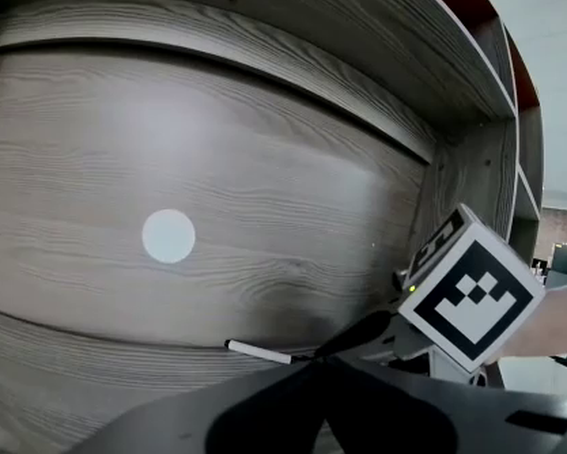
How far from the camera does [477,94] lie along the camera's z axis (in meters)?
0.142

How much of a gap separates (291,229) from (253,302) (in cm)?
8.7

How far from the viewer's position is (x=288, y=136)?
20.4 cm

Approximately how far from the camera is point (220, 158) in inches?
7.43

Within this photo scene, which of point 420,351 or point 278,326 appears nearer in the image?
point 420,351

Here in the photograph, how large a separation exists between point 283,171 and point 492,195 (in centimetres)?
23.4

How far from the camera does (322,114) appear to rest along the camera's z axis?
0.211 meters

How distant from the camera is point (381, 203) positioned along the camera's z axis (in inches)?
9.60

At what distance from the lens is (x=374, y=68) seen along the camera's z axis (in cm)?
18.1

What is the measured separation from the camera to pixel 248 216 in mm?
201

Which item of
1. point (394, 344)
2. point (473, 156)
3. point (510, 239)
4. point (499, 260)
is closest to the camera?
point (499, 260)

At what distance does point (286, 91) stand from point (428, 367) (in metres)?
0.266

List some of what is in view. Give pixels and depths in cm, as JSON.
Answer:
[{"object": "white pen", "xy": [259, 351], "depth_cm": 19.5}]

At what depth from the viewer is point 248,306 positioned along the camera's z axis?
0.673 ft

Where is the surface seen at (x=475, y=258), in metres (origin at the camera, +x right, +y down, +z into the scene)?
(0.098, 0.014, 0.077)

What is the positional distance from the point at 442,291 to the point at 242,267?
17.1 cm

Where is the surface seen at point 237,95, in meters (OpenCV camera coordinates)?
(-0.047, -0.126, 0.185)

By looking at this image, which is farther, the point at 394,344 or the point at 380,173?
the point at 380,173
